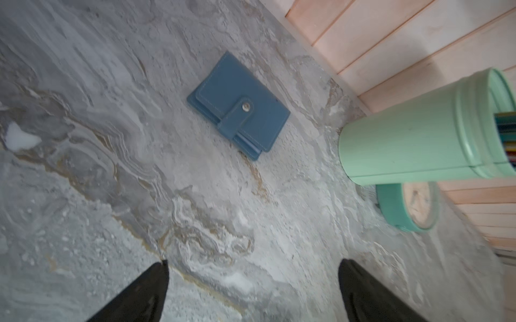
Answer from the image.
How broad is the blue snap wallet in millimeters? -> 101 mm
